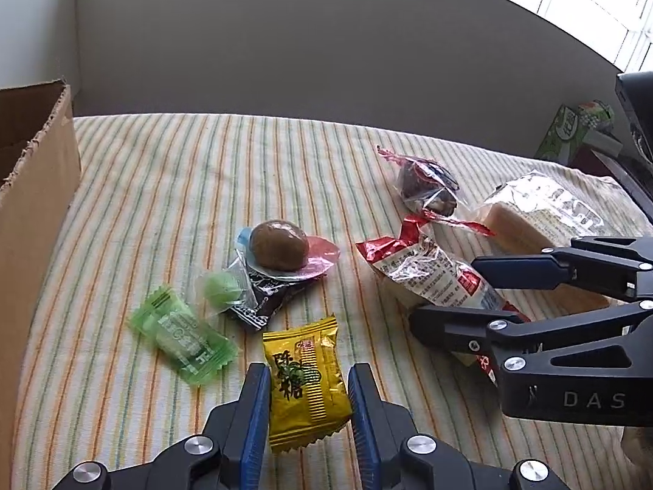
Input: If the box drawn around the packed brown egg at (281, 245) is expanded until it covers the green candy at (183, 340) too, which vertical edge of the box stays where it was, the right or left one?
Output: right
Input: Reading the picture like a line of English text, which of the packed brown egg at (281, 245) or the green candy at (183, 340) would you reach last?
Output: the packed brown egg
